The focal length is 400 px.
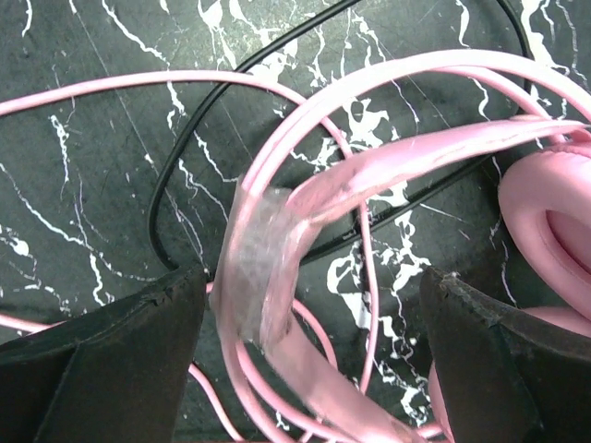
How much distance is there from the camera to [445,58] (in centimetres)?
13.4

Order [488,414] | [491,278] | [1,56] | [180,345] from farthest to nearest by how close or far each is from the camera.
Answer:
[491,278]
[1,56]
[180,345]
[488,414]

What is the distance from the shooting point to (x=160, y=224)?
0.19 m

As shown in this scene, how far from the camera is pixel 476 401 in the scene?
0.09 meters

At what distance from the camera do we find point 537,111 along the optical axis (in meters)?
0.16

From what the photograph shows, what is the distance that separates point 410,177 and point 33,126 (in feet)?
0.50

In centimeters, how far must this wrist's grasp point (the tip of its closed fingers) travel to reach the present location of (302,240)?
2.7

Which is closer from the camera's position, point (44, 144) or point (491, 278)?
point (44, 144)

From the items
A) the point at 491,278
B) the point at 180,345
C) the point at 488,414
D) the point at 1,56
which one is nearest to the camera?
the point at 488,414

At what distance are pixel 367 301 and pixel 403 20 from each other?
5.59 inches

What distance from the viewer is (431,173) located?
0.20 m

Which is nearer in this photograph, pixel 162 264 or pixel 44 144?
pixel 44 144

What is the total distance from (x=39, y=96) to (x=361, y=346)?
0.20 m

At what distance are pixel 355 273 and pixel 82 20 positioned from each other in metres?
0.17

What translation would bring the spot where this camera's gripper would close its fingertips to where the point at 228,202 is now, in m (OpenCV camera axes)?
(-0.037, -0.028, 0.042)

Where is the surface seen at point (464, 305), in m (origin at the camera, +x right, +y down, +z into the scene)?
(0.044, 0.022, 0.101)

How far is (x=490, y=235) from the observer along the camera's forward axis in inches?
8.67

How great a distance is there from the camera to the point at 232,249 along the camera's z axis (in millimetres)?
136

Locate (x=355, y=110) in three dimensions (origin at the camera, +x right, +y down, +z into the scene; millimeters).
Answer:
(28, -52, 188)

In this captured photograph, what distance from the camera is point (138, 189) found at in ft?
0.60

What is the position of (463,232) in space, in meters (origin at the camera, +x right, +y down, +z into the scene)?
(0.093, 0.006, 0.216)

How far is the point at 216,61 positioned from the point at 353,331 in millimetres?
155

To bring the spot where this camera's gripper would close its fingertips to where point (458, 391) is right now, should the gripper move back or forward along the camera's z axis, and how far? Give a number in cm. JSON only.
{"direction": "back", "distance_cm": 4.4}

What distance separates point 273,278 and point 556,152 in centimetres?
11.8

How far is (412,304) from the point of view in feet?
0.74

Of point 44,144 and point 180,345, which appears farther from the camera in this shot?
point 44,144

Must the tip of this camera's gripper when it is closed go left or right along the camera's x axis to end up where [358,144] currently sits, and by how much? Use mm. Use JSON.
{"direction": "right", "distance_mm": 25}
